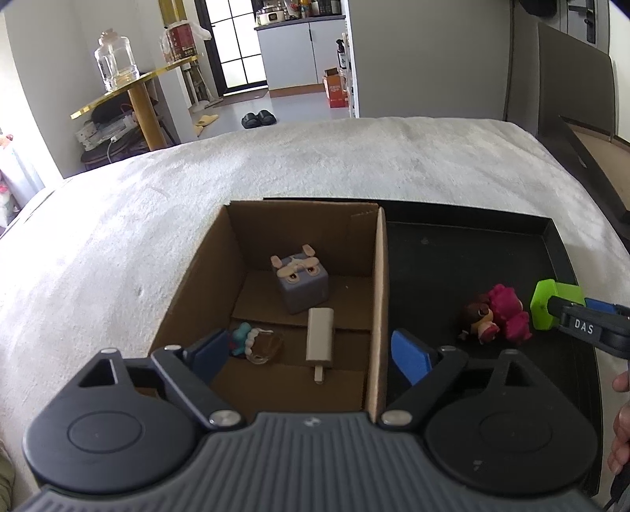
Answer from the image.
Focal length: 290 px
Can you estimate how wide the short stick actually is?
The short stick: about 0.8 in.
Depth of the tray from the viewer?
About 12.6 in from the camera.
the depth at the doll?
About 9.4 in from the camera.
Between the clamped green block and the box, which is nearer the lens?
The box is nearer the lens.
